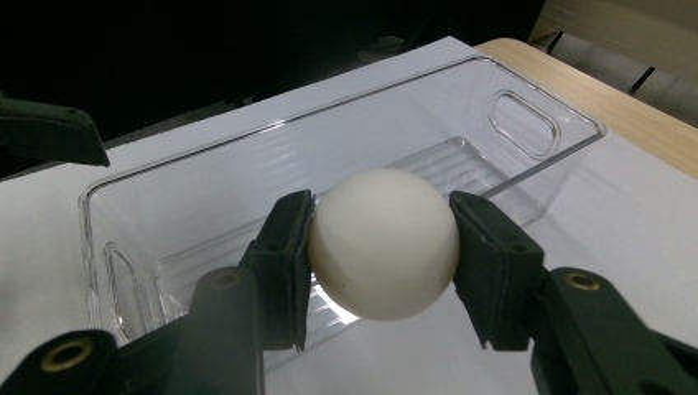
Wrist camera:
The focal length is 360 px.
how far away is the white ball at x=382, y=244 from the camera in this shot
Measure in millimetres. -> 68 mm
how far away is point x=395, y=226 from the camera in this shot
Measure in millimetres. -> 68 mm
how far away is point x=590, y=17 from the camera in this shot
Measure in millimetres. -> 1272 mm
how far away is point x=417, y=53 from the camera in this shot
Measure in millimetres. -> 399 mm
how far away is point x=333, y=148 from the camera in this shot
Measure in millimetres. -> 236 mm
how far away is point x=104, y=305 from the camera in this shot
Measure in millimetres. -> 138 mm
